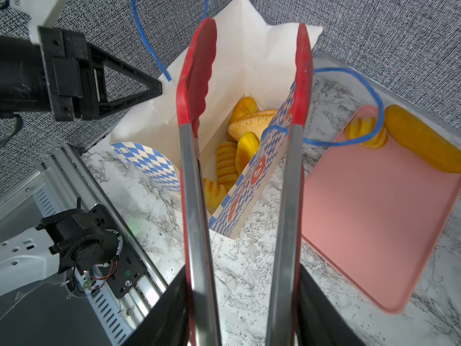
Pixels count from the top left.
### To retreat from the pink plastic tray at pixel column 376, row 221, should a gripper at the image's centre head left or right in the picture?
Left.

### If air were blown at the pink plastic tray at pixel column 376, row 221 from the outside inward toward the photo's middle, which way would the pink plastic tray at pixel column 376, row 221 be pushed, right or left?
Left.

